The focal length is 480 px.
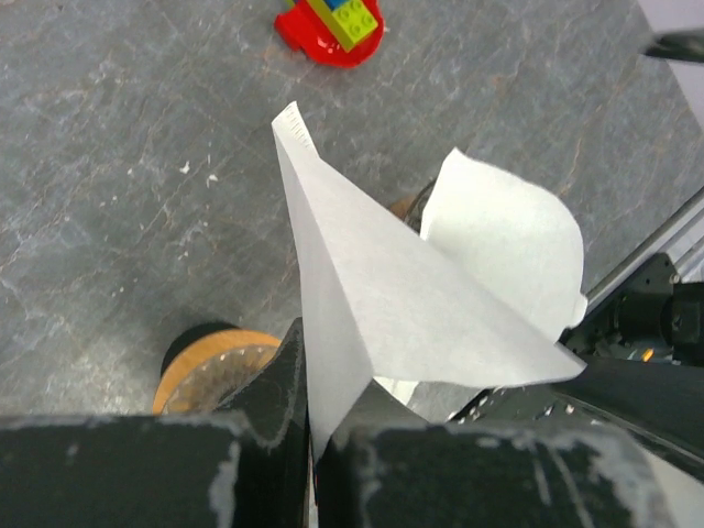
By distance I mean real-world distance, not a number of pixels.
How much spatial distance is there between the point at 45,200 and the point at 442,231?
12.63 inches

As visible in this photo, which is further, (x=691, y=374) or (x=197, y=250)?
(x=197, y=250)

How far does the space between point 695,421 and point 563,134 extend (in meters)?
0.508

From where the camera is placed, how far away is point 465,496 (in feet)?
0.101

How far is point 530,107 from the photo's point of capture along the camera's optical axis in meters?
0.555

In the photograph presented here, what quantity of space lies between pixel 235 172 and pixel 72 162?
13.5cm

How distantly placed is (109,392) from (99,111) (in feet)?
0.772

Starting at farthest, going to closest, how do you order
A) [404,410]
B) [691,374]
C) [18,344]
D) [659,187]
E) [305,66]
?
[659,187], [305,66], [18,344], [691,374], [404,410]

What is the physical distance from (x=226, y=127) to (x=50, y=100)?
144 millimetres

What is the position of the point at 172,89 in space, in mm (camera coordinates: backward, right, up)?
(-408, -159, 154)

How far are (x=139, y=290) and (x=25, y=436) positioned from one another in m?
0.394

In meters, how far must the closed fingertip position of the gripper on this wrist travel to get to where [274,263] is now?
0.295

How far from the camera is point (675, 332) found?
0.491m

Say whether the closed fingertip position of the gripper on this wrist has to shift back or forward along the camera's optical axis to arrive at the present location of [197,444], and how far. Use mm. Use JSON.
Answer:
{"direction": "back", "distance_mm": 117}

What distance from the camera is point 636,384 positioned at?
0.139m

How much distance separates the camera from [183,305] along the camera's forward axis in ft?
1.327

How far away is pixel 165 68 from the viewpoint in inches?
16.01

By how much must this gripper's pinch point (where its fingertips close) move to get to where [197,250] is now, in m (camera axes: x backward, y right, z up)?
(-0.262, -0.124, 0.031)

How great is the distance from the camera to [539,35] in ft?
1.854

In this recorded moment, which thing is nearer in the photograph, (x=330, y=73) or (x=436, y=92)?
(x=330, y=73)

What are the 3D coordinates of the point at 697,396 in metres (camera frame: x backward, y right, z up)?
(-0.137, 0.095, -0.037)

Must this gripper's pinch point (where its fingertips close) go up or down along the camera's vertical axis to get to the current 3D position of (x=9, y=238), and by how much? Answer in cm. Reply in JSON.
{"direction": "up", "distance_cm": 4.0}

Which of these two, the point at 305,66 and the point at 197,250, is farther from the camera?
the point at 305,66

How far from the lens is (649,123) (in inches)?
24.62

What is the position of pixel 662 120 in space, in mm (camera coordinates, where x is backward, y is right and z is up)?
(-635, 397, 184)

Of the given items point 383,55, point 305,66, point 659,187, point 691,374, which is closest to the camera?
point 691,374

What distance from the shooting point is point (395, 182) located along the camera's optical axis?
1.596 feet
